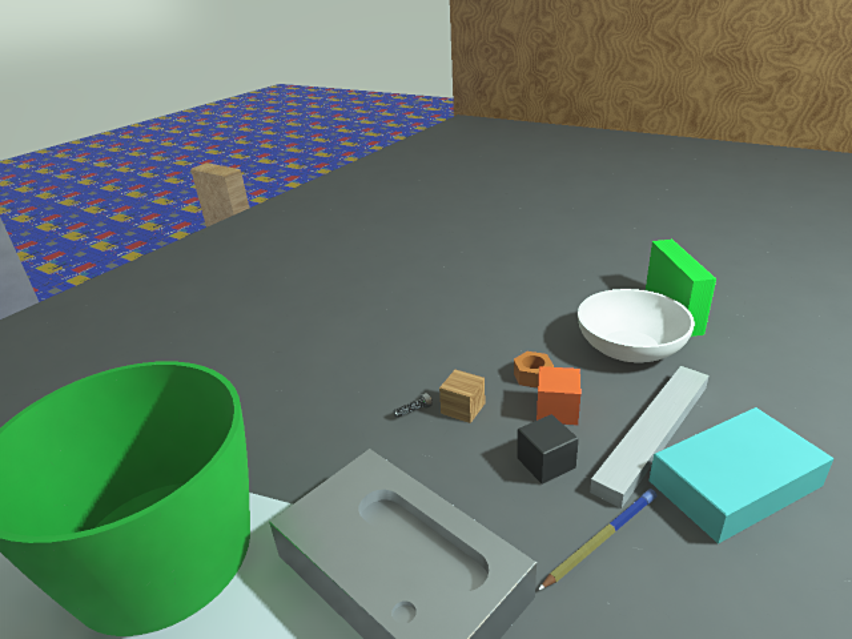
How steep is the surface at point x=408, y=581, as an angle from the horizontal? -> About 0 degrees
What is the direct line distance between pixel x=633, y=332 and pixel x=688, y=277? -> About 3.0 inches
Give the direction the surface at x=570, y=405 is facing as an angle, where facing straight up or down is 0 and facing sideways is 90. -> About 90 degrees
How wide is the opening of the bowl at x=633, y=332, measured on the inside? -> About 4.0 inches
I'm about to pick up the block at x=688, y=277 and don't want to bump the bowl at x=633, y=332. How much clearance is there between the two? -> About 0.2 inches
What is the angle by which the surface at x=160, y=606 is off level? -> About 79 degrees
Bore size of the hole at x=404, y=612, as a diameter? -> About 0.5 inches
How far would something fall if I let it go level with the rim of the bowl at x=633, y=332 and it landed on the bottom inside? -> About 1.3 inches
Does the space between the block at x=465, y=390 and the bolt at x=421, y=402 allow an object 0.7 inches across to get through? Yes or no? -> No
